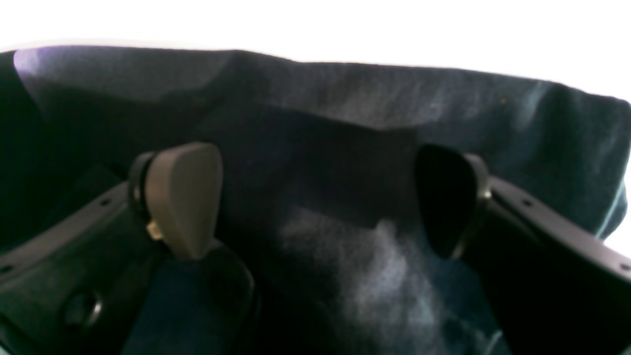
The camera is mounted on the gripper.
The camera is separated from pixel <525, 141> by eighty-eight millimetres.
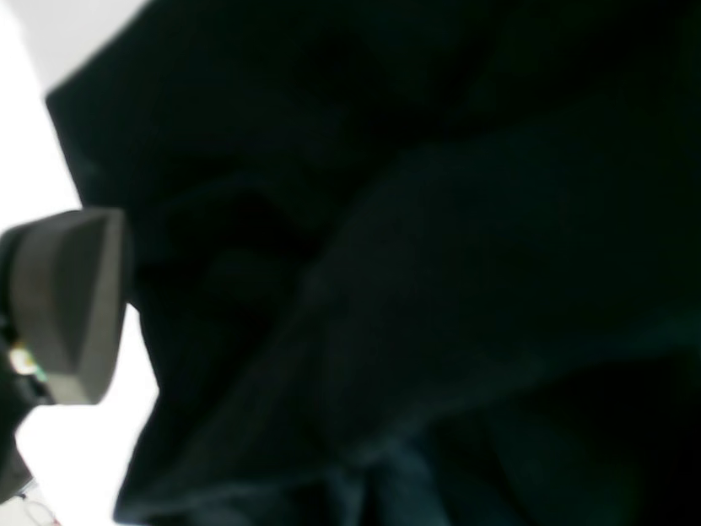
The camera is separated from pixel <28, 156> by two hundred thirty-five millimetres.
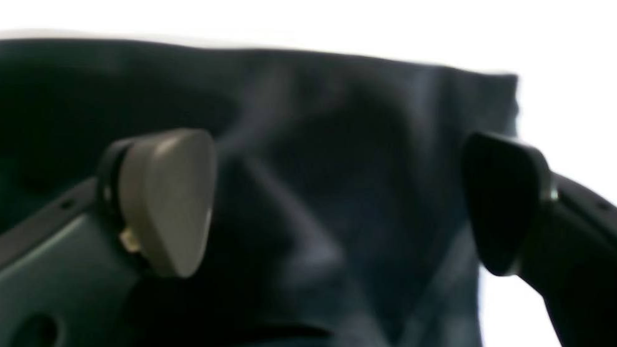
The camera is separated from pixel <73, 264> by sixty millimetres.
